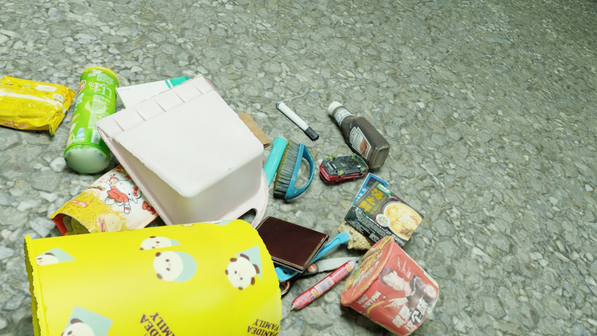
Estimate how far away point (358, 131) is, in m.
0.955
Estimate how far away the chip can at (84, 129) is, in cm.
77.7
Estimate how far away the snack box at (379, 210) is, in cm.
80.0
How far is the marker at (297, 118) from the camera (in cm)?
98.7
